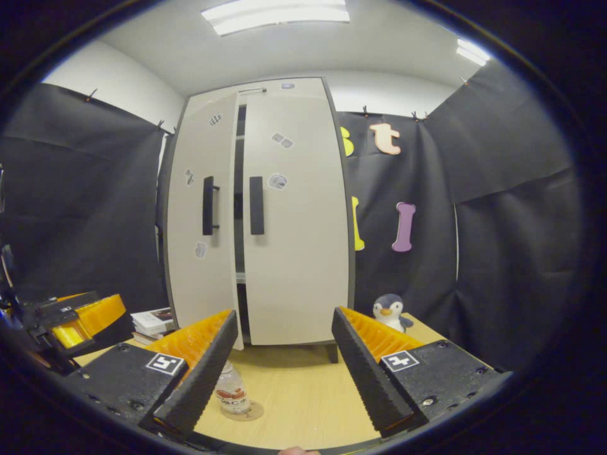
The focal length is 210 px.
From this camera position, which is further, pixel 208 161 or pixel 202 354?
pixel 208 161

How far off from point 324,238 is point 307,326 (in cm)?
26.9

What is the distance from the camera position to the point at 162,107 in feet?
3.562

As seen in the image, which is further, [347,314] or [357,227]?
[357,227]

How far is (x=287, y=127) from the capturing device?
0.525 meters

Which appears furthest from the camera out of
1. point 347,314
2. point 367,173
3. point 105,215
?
point 367,173

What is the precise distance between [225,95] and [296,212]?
53.8 cm

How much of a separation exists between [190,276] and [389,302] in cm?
65.1

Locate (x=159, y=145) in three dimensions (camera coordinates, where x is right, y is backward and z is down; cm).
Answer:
(-88.5, -93.7, -60.3)

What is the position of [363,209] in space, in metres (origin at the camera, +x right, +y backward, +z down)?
(0.333, -1.073, -0.112)

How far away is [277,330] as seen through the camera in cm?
46.7

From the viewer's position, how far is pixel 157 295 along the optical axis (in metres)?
0.909

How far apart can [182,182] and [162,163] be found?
780 mm

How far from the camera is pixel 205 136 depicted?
492 millimetres

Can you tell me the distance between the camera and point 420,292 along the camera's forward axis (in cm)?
104.1

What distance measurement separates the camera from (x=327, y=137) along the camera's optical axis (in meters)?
0.534

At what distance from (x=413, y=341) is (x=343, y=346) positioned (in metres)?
0.049

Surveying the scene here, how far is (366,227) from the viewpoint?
1070 mm

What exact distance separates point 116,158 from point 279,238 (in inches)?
40.75

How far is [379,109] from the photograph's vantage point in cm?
113.9

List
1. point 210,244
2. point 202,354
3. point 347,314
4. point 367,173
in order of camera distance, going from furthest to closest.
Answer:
point 367,173
point 210,244
point 347,314
point 202,354

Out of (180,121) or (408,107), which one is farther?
(408,107)

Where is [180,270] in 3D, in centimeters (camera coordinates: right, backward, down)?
(-33.9, -47.6, 13.5)
